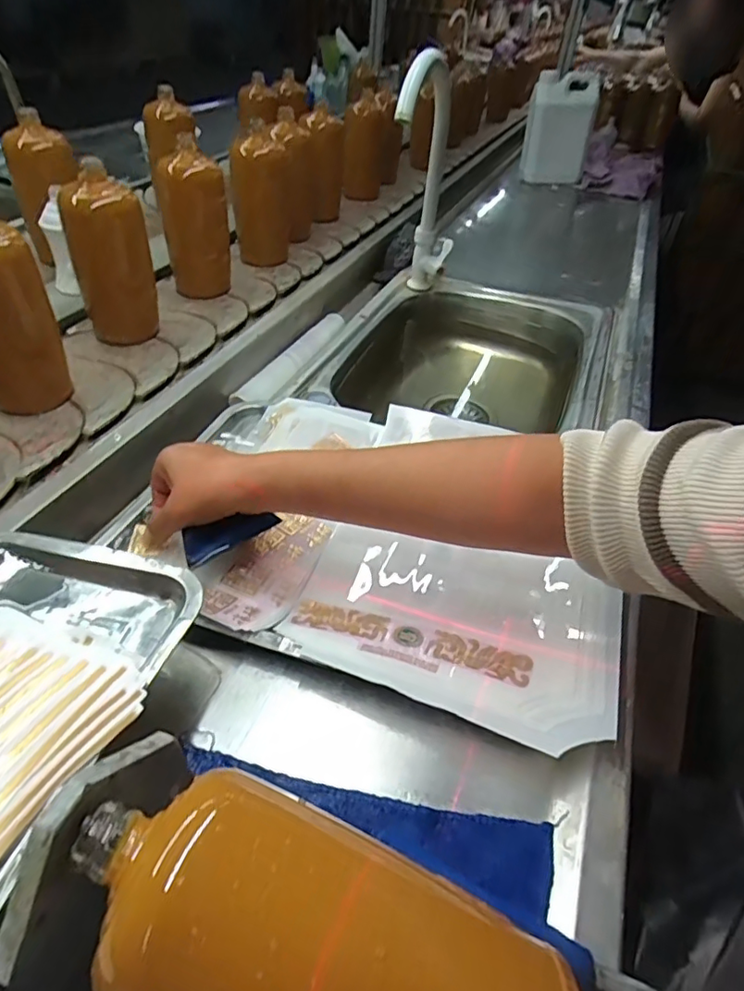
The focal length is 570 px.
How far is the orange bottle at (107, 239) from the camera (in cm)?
65.5
